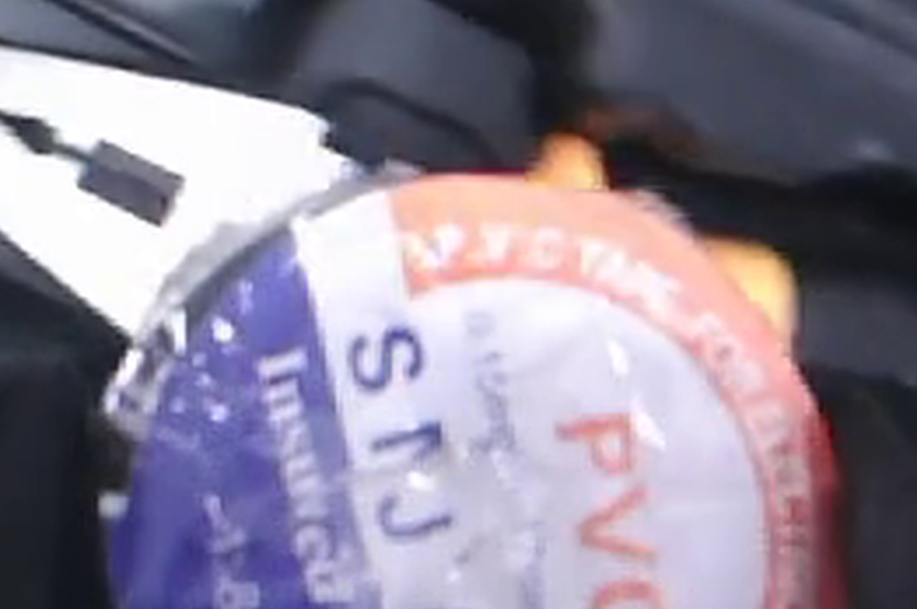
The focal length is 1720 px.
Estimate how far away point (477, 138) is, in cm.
16.7
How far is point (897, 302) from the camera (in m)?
0.159
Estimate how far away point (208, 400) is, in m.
0.104
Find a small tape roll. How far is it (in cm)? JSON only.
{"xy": [547, 551], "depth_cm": 8.9}
